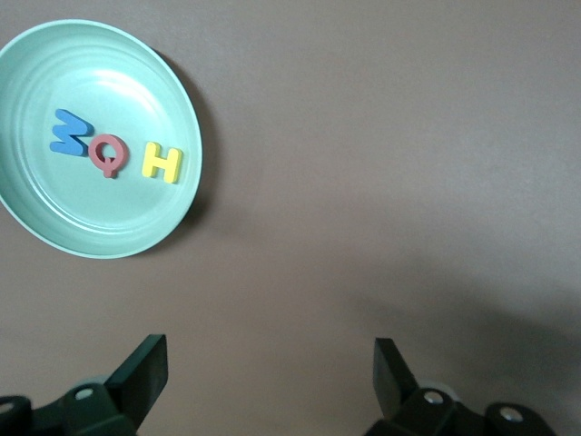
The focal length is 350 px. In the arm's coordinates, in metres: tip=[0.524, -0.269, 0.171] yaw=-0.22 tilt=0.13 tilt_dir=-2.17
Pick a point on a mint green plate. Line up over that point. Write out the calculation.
Mint green plate: at (82, 67)
Spot straight below the gripper: (291, 248)
Gap right in the picture ≈ -0.181 m
Gap up in the picture ≈ 0.167 m
Picture right, in the arm's axes = (cos(yaw), sin(yaw)) = (cos(-0.22), sin(-0.22)) = (0.976, -0.218)
Picture up, in the arm's axes = (-sin(yaw), cos(yaw)) = (0.218, 0.976)
Move = gap right · picture right + gap up · picture up = -0.181 · (0.976, -0.218) + 0.167 · (0.218, 0.976) = (-0.140, 0.202) m
New position = tip + move = (0.524, -0.269) + (-0.140, 0.202) = (0.384, -0.067) m
Distance to move = √((-0.140)² + 0.202²) = 0.246 m
Lined up before the move (within 0.02 m)? 0.246 ≥ 0.02, so no
